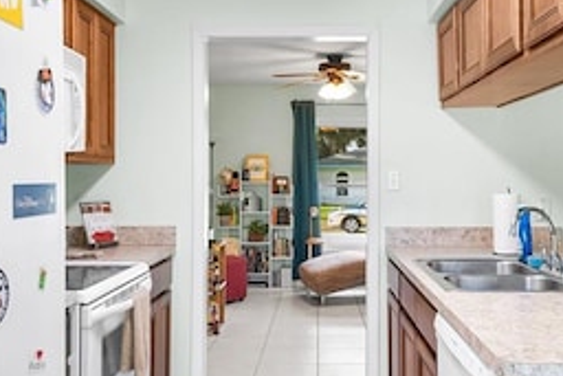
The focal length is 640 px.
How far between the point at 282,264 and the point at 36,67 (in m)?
6.47

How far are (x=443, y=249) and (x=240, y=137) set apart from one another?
15.8ft

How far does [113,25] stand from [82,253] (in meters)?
1.27

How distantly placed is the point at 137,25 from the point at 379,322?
7.10 ft

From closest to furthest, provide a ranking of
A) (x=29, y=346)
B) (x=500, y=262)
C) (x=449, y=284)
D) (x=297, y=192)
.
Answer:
(x=29, y=346) < (x=449, y=284) < (x=500, y=262) < (x=297, y=192)

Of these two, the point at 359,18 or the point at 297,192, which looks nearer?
the point at 359,18

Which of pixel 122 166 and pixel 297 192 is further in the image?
pixel 297 192

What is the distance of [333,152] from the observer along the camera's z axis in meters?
8.27

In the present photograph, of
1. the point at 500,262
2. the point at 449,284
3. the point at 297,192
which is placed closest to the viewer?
the point at 449,284

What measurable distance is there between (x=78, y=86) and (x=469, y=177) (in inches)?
82.7

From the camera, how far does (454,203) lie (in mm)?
3518

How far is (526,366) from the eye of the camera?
4.17 ft

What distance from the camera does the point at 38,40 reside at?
1.43 metres

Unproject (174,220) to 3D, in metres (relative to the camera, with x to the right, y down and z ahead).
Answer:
(-0.59, 0.18, 3.64)

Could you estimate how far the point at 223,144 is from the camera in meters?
7.98

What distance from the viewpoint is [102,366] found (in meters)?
2.35

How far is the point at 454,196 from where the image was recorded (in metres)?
3.52

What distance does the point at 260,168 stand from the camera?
7824mm

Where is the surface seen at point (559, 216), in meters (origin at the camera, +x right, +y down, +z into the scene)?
(1.57, 0.16, 3.49)

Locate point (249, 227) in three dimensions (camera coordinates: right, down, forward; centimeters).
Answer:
(-37, 47, 782)

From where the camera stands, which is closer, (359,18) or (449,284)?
(449,284)

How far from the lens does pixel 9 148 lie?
1.32m

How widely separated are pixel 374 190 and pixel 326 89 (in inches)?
100
